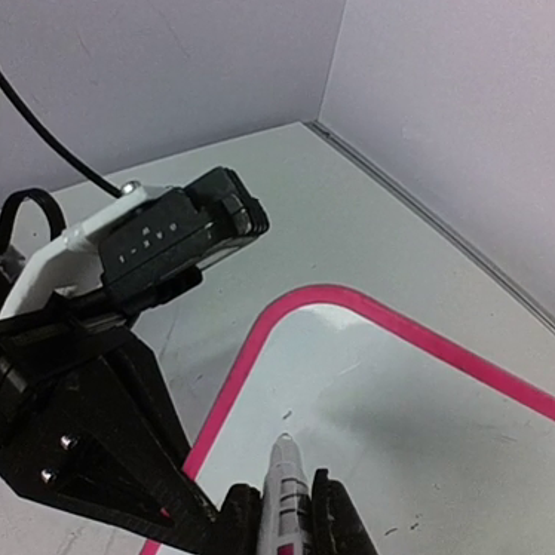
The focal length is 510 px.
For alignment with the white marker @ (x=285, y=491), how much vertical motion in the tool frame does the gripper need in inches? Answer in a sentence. On the wrist cam picture, the white marker @ (x=285, y=491) is away from where the fingers aim, vertically, by 0.3 inches up.
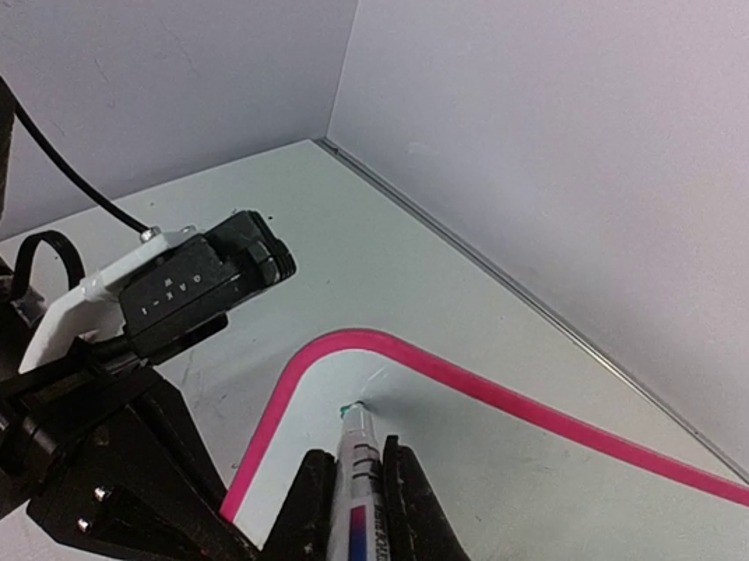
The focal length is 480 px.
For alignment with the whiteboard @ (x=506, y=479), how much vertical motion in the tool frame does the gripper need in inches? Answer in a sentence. On the wrist cam picture, the whiteboard @ (x=506, y=479) is away from where the fingers aim, vertically, by 1.4 inches down.
